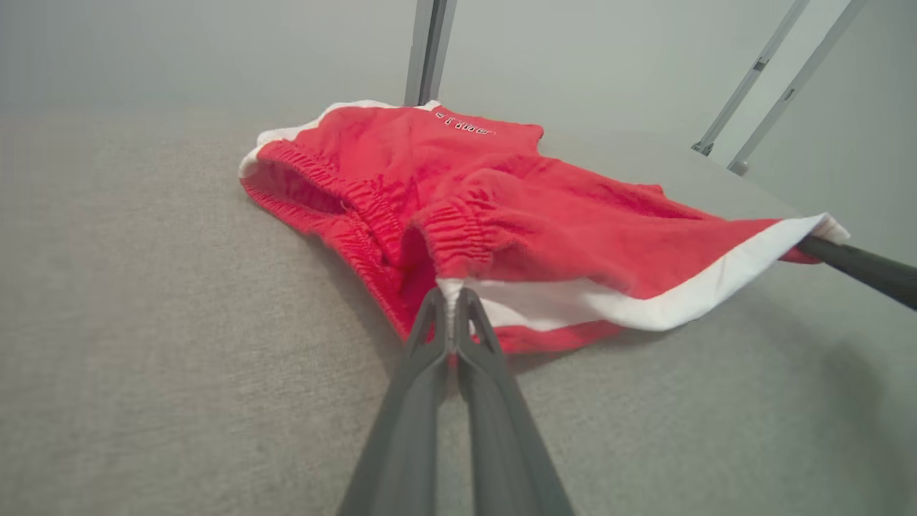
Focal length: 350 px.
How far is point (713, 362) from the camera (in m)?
0.21
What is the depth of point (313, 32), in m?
0.51
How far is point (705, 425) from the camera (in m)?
0.18
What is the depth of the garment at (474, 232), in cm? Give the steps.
Real size ≈ 29.5 cm
Edges: (240, 178), (733, 292)
Apparent size = √((733 − 240)² + (292 − 178)²) = 506 px
Depth = focal length × real size ÷ apparent size = 350 × 29.5 ÷ 506 = 20.4 cm
